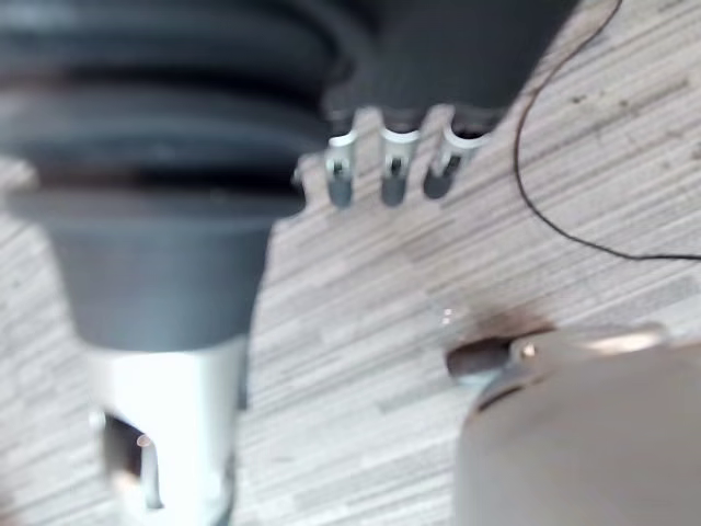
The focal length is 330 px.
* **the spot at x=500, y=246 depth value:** 581 mm
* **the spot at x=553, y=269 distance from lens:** 548 mm
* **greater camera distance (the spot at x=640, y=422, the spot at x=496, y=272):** the spot at x=496, y=272
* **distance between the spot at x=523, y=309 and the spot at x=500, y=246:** 115 mm
